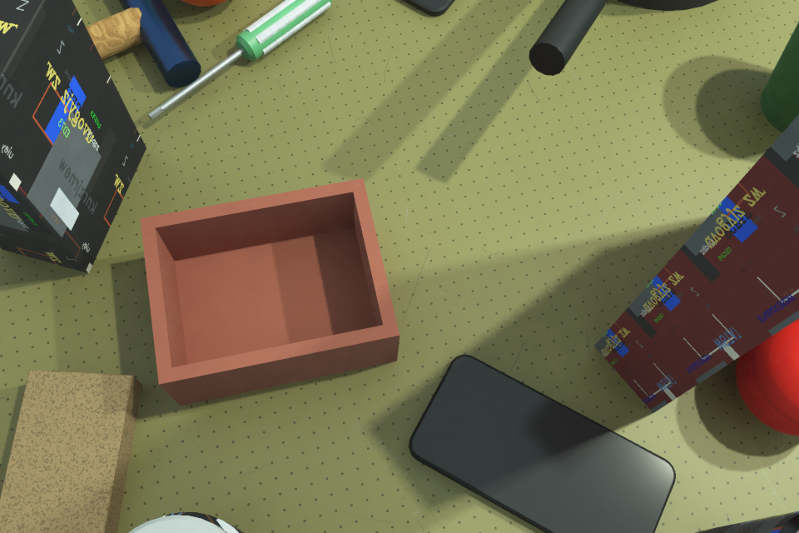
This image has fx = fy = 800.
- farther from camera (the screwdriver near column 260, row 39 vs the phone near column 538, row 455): the screwdriver
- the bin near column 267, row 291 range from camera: 51.5 cm
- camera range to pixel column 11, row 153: 39.9 cm
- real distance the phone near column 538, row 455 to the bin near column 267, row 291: 19.7 cm
